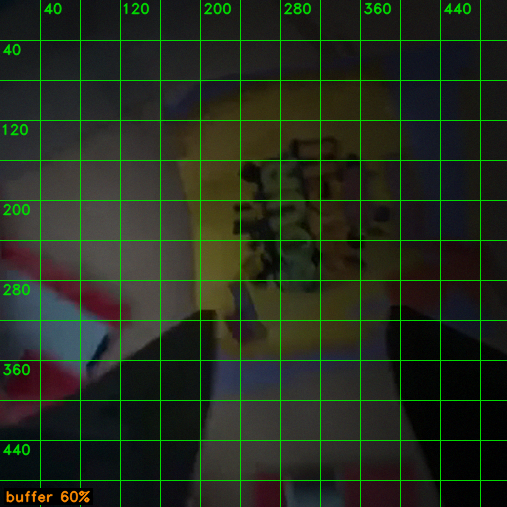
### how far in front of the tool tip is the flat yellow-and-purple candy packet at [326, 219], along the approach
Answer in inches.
about 0.9 in

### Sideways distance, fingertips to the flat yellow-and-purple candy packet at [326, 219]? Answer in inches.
0.2 in right

